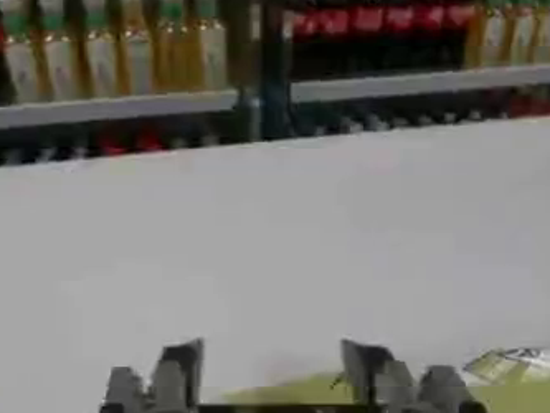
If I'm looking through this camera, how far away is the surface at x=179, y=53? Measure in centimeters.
approx. 108.3 centimeters
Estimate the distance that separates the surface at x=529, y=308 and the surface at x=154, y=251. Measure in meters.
approx. 0.262 meters
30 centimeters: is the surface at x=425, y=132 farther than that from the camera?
yes
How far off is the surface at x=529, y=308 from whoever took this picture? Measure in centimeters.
approx. 35.7 centimeters
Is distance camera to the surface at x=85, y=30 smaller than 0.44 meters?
no
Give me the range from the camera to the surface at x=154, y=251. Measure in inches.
approx. 16.2 inches
